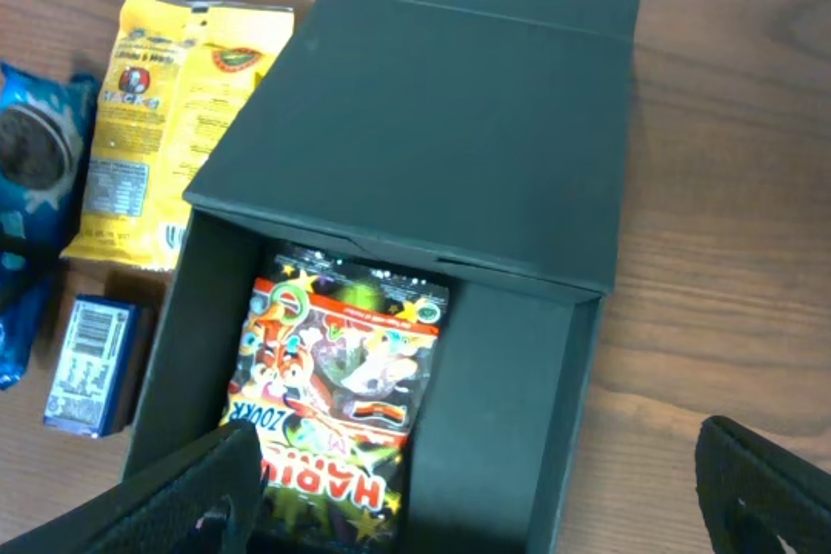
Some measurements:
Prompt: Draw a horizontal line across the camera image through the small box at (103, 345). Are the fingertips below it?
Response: yes

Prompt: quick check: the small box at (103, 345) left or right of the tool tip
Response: left

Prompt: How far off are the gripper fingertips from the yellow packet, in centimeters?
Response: 30.8 cm

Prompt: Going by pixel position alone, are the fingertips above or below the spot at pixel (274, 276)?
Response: below

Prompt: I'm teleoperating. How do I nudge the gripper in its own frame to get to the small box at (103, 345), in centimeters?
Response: left 21.2 cm, down 8.4 cm and forward 16.8 cm

